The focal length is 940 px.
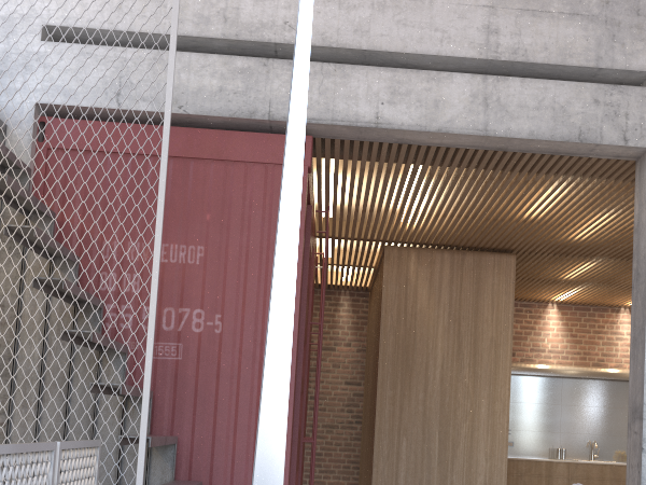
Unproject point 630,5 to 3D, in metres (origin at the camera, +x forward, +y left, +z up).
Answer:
(6.91, -2.22, 1.70)

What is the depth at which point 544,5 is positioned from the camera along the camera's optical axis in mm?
6914

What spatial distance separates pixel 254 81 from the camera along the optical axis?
268 inches

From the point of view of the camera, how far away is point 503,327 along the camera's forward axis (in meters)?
10.4

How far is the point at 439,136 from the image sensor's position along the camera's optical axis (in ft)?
22.4

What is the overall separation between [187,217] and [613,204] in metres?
3.90

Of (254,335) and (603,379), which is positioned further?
(603,379)

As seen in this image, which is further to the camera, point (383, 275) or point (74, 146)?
point (383, 275)

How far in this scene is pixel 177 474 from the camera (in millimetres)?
6396

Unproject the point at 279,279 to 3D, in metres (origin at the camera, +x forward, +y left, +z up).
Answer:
(2.67, 0.12, -0.11)

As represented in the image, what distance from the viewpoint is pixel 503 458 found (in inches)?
397

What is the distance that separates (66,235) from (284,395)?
446 centimetres

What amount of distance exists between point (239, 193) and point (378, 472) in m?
4.50

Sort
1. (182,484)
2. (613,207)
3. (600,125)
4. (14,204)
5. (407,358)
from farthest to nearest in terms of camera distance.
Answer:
1. (407,358)
2. (613,207)
3. (600,125)
4. (14,204)
5. (182,484)

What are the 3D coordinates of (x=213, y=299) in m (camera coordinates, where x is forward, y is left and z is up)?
(6.63, 0.76, -0.40)

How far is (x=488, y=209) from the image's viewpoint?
348 inches

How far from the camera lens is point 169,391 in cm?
652

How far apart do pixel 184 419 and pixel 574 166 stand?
139 inches

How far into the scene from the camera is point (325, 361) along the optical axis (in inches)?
561

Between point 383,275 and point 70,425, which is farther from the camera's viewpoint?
point 383,275

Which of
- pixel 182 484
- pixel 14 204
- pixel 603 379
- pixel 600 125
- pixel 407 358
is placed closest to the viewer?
pixel 182 484

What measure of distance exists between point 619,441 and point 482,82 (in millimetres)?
8567

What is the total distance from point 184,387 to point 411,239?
4.50 m
